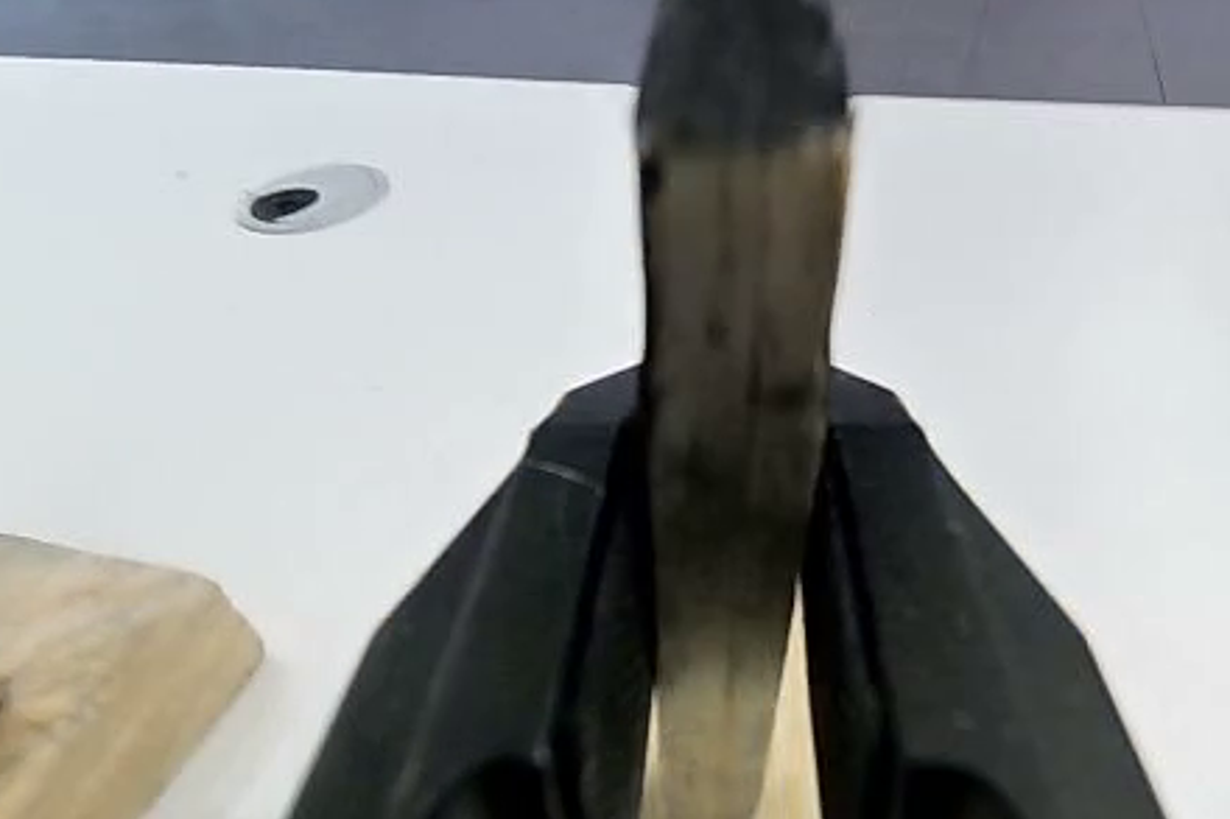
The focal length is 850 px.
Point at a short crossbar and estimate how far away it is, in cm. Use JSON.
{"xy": [736, 451], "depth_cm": 6.6}
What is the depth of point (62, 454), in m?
0.225
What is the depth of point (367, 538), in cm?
19.8
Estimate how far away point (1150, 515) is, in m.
0.194
